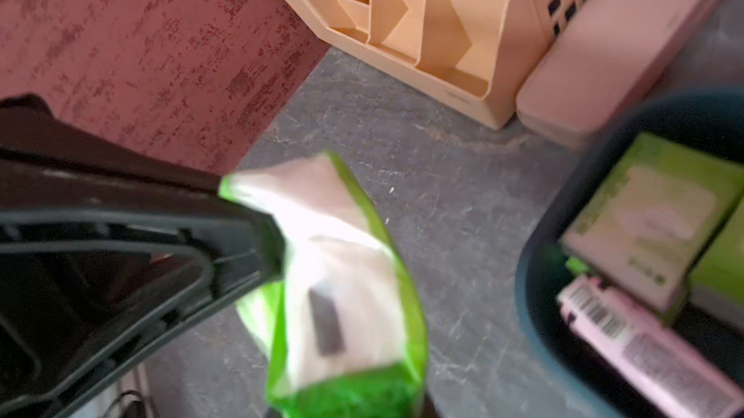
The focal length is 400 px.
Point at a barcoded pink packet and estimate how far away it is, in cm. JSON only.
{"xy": [656, 361], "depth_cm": 17.7}
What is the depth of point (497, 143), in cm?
33.3
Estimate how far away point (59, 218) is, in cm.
7.5
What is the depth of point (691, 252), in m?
0.184
